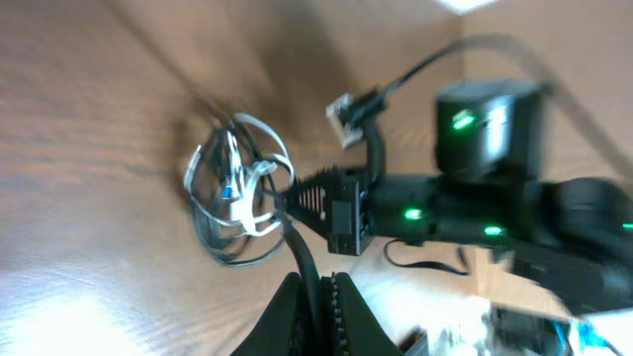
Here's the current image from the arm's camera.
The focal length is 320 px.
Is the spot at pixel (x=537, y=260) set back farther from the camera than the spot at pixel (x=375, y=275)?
nope
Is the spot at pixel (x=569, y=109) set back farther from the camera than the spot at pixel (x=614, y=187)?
yep
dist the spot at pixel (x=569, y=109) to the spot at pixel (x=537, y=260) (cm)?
approx. 71.4 cm
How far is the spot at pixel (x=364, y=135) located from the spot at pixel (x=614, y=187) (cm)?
approx. 17.6 cm
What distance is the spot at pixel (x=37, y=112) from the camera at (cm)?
approx. 24.5 cm
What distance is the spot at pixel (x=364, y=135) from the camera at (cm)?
approx. 27.1 cm
